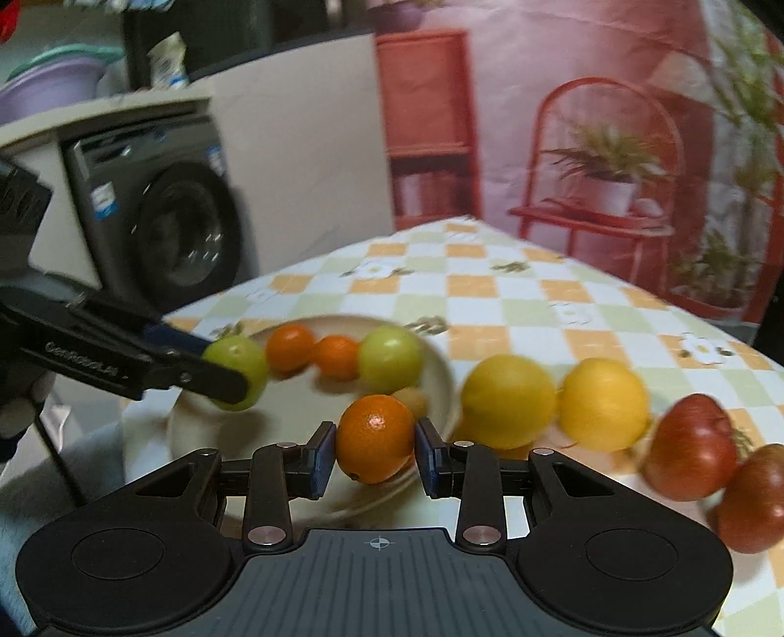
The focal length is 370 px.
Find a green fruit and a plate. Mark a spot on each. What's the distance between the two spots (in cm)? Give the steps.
Green fruit: pixel (390, 352), depth ≈ 23.4 cm
Plate: pixel (292, 407), depth ≈ 25.5 cm
Difference in the image plane ≈ 8.0 cm
Depth difference = 25.5 - 23.4 = 2.1 cm
Straight-line distance = sqrt(difference in the image plane^2 + depth difference^2) = sqrt(8.0^2 + 2.1^2) = 8.3 cm
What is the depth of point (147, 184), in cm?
78.0
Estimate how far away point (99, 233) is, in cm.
67.0
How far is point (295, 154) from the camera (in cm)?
106.8
